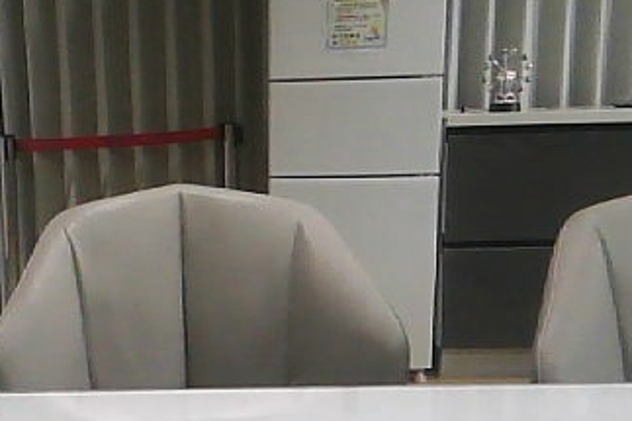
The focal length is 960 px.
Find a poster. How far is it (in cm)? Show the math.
Position in the image: (357, 8)
Edges: (327, 6), (388, 6)
Size in the image = 388 − 327 = 61 px
Real size ≈ 18.4 cm
Depth = focal length × real size / size in the image = 960 × 18.4 / 61 = 289.6 cm
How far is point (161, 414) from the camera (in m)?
0.865
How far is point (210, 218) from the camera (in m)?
1.198
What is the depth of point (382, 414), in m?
0.842
